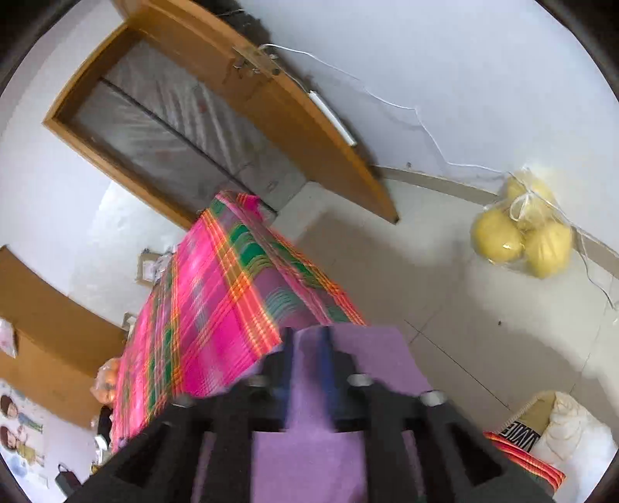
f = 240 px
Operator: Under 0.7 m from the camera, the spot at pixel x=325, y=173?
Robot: No
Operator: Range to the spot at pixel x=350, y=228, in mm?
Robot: 1223 mm
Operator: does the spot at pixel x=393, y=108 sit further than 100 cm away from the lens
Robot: No
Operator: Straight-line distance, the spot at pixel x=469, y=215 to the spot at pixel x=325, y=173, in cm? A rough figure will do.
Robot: 78 cm
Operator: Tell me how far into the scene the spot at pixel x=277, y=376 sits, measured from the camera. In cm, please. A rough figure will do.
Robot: 8 cm
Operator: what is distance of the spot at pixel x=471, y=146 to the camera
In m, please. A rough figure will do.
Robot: 0.54 m
